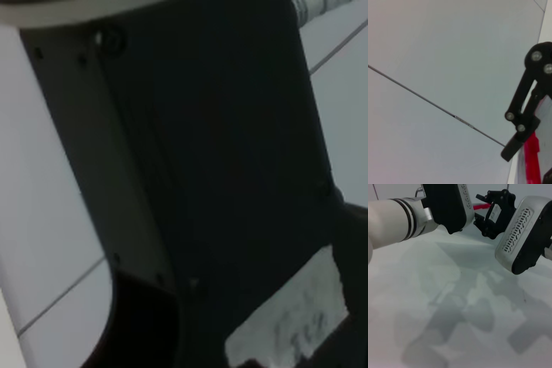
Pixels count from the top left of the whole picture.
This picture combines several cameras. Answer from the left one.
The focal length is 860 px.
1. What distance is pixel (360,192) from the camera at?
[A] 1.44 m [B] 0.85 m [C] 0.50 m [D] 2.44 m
[C] 0.50 m
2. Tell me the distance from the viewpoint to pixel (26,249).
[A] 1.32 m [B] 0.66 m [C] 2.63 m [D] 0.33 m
[B] 0.66 m
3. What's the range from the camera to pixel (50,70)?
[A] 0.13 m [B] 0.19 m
[A] 0.13 m
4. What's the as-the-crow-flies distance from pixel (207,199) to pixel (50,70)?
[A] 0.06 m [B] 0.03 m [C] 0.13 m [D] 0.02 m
[B] 0.03 m
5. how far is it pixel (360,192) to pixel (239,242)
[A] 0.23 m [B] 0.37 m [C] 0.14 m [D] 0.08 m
[B] 0.37 m
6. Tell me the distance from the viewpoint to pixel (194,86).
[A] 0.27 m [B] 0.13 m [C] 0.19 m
[B] 0.13 m
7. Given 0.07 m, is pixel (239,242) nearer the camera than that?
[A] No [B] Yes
[A] No
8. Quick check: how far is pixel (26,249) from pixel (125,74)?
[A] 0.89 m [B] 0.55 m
[B] 0.55 m
